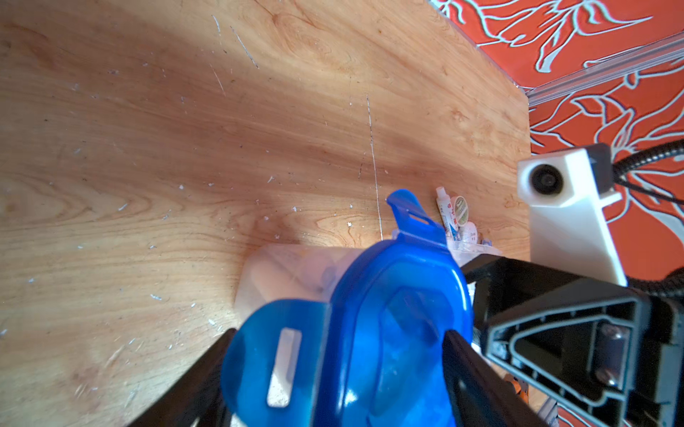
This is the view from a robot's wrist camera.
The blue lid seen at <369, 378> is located 1.9 cm from the end effector's fingertips.
